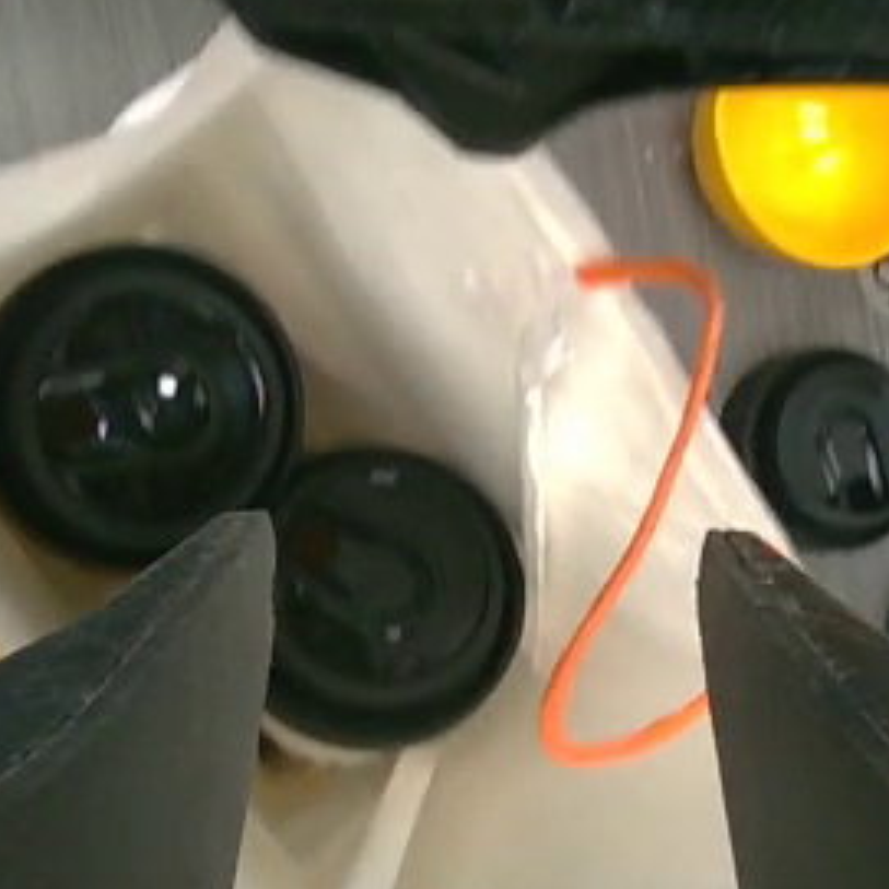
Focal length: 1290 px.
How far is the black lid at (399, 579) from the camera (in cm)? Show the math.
Physical size ≈ 8.1 cm
Edge pixels: (393, 745), (404, 453)
Apparent size = √((404 - 393)² + (745 - 453)²) = 292 px
Distance from the camera = focal length × physical size / apparent size = 1290 × 8.1 / 292 = 35.8 cm
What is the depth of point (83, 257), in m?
0.331
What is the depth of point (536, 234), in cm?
27.0
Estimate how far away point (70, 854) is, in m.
0.081
